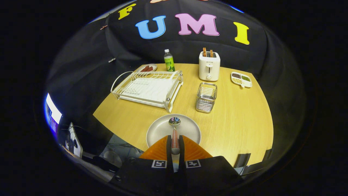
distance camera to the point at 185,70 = 62.0 cm
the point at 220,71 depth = 55.8 cm
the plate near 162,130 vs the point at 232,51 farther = the point at 232,51
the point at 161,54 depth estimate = 74.3 cm
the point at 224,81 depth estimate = 47.3 cm
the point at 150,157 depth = 7.5 cm
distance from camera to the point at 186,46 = 62.6 cm
